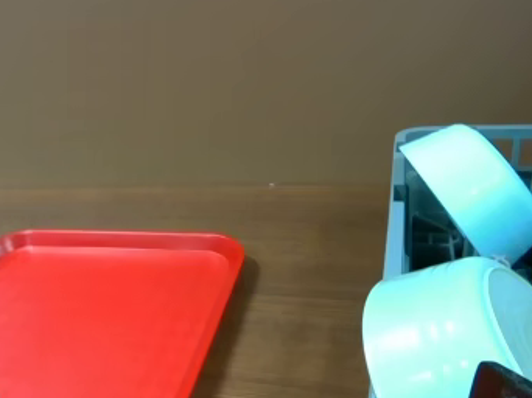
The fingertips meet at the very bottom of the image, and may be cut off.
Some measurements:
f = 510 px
1. Left or right: where is the red tray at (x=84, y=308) relative to the jaws?
left
2. How far must the end effector move forward until its tips are level with the red tray?
~29.3 cm
